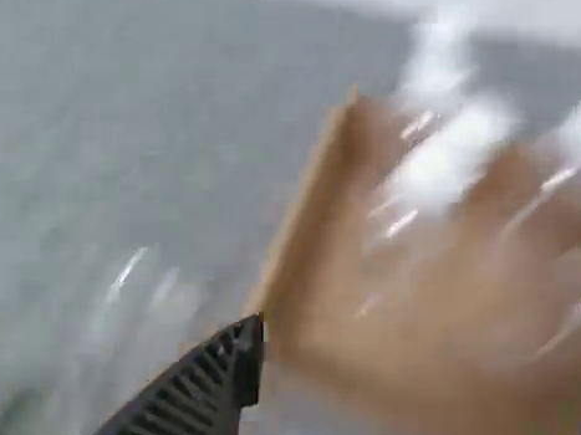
<question>dist the box at (305, 210) to point (1, 220)? Tell me briefly.</question>
<answer>roughly 19.1 cm</answer>
<question>What is the Euclidean distance between point (194, 313) and point (106, 151)? Tell me briefly.</question>
<answer>Just about 14.0 cm.</answer>
<question>Give the depth of point (194, 313) relative to the camera. Tell me briefly.</question>
<answer>Approximately 33.2 cm.</answer>
<question>What depth does the camera see the box at (305, 210) at? Tell me briefly.</question>
<answer>Depth: 32.9 cm.</answer>
